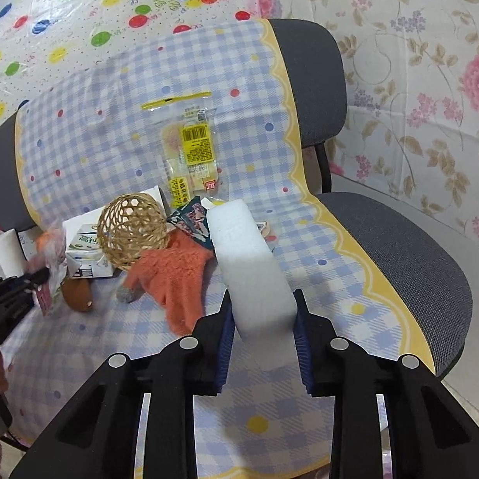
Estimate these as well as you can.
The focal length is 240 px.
**Question:** Looking from the camera, where would a wedge on the chair at pixel (395, 254) stop it from drifting sideways into the white foam block at pixel (250, 268), right or left?
(a) right (b) left
**Answer:** b

**Question:** If this picture were rotated 90 degrees clockwise, which of the yellow label at pixel (192, 148) or the white foam block at pixel (250, 268) would be further left?
(a) the white foam block (b) the yellow label
**Answer:** a

**Question:** After rotating the photo 90 degrees counterclockwise, is the white foam block at pixel (250, 268) lower or higher than the chair at pixel (395, 254)?
(a) lower (b) higher
**Answer:** a

**Question:** If the camera's far clipping plane were pulled steadily inward, which of the yellow label at pixel (192, 148) or the white foam block at pixel (250, 268) would get clipped first?
(a) the yellow label (b) the white foam block
**Answer:** a

